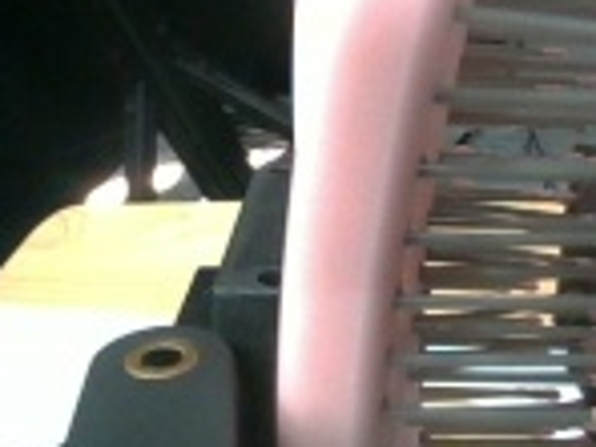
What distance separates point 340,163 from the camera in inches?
2.45

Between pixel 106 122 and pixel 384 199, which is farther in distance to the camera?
pixel 106 122

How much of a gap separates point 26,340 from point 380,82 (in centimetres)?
39.5

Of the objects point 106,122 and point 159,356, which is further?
point 106,122

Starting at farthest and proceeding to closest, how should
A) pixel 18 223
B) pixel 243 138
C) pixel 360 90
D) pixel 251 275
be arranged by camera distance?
pixel 243 138 → pixel 18 223 → pixel 251 275 → pixel 360 90

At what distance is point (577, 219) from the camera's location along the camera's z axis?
7.4cm

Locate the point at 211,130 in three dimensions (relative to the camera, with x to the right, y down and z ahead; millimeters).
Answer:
(-144, -159, 1497)

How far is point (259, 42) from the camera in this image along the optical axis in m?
1.401

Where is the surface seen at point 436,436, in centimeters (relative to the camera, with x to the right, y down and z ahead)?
(1.3, 1.9, 7.8)

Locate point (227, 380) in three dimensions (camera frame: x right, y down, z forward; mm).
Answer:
(-5, 13, 72)

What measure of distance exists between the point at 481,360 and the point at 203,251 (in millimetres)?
379

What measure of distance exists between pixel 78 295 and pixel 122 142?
3.404ft

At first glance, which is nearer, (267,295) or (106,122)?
(267,295)

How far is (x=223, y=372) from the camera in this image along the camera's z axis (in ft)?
0.238

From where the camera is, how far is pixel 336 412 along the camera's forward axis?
0.226ft

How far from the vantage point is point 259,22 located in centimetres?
136.8

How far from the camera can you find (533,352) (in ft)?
0.249

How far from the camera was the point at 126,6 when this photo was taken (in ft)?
4.381

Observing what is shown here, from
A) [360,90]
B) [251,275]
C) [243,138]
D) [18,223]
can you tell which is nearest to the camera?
[360,90]

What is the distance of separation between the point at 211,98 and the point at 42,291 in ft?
3.354

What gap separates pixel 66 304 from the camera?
0.467 meters

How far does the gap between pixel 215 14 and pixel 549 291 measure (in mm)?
1360

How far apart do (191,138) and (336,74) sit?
1.441m
